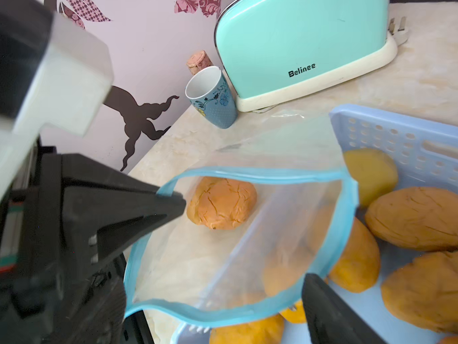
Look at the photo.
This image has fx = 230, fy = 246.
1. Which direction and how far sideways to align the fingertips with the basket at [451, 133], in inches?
8.8 in right
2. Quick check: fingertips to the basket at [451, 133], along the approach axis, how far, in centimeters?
14.2 cm
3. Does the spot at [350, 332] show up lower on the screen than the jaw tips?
yes
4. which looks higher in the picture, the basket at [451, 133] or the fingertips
the basket at [451, 133]
